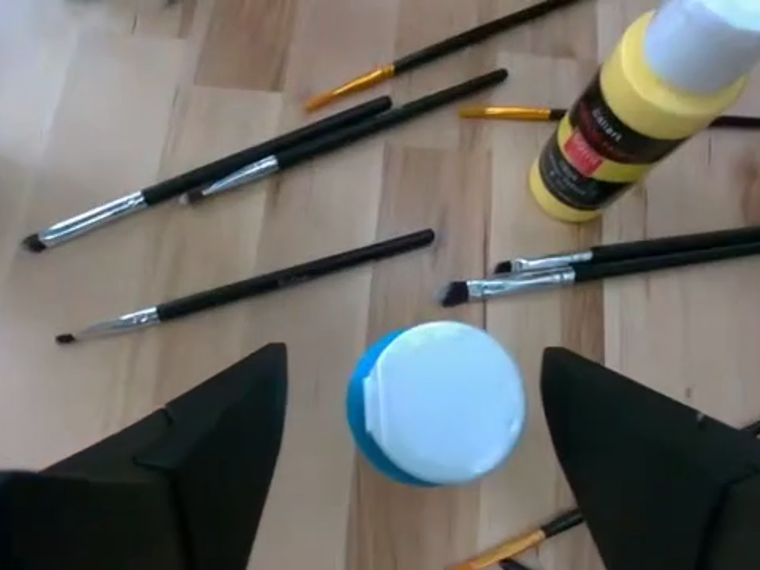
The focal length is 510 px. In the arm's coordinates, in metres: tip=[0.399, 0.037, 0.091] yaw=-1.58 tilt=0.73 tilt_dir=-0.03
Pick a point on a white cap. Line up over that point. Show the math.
White cap: at (710, 37)
Where the gripper would land: (418, 378)
Gap right in the picture ≈ 0.067 m
Gap up in the picture ≈ 0.073 m
Picture right, in the arm's axes = (cos(yaw), sin(yaw)) = (cos(-1.58), sin(-1.58)) = (-0.009, -1.000)
Picture up, in the arm's axes = (-sin(yaw), cos(yaw)) = (1.000, -0.009)
Move = gap right * picture right + gap up * picture up = 0.067 * (-0.009, -1.000) + 0.073 * (1.000, -0.009) = (0.072, -0.068) m
Target = tip + move = (0.399, 0.037) + (0.072, -0.068) = (0.471, -0.031) m
Length of the move = sqrt(0.072^2 + (-0.068)^2) = 0.099 m
Lined up before the move (within 0.02 m)? 0.099 >= 0.02, so no
